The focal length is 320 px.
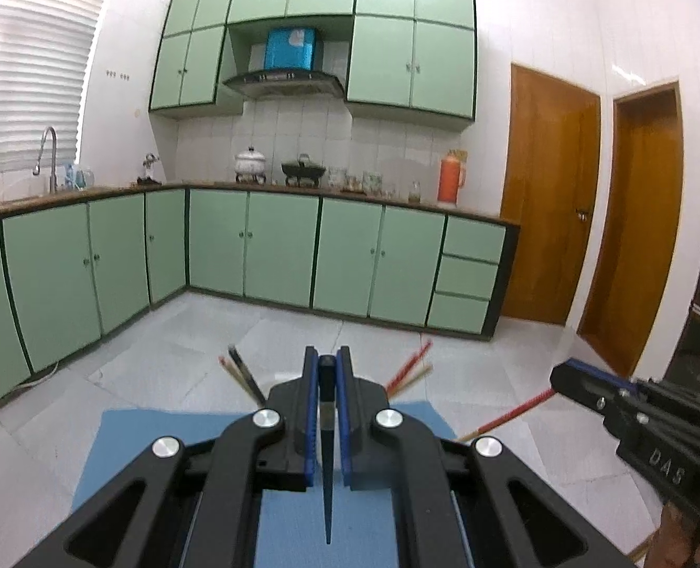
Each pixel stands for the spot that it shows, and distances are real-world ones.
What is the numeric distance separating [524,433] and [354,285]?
1.280 meters

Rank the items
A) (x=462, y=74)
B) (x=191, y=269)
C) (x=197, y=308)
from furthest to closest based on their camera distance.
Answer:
(x=191, y=269), (x=197, y=308), (x=462, y=74)

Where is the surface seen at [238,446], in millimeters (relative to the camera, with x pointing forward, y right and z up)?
(67, -26, -39)

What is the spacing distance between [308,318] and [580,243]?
2270 millimetres

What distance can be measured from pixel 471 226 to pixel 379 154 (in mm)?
907

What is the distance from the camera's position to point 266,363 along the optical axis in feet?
4.871

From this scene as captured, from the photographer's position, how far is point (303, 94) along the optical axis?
207.8 centimetres

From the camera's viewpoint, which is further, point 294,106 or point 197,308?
point 294,106

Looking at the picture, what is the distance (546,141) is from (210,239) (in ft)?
8.548

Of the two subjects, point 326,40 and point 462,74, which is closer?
point 462,74

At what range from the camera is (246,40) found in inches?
75.20

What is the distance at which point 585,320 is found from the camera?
7.129 feet

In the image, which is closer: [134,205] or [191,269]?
[134,205]

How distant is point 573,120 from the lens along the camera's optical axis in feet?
6.154

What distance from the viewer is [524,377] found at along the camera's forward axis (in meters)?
1.600

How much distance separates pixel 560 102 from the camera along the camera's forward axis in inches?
72.93

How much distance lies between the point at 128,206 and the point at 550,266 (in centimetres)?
297.7

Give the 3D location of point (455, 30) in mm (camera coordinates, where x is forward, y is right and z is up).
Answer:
(1464, 698, 1564)

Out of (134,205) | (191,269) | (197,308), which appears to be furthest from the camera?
(191,269)

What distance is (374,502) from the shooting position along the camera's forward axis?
1.140 feet

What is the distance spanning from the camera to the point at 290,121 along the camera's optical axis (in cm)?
222.6

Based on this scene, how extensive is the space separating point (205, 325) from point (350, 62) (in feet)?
5.970

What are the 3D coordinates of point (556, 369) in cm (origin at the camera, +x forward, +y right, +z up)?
(15.1, 11.8, -4.8)
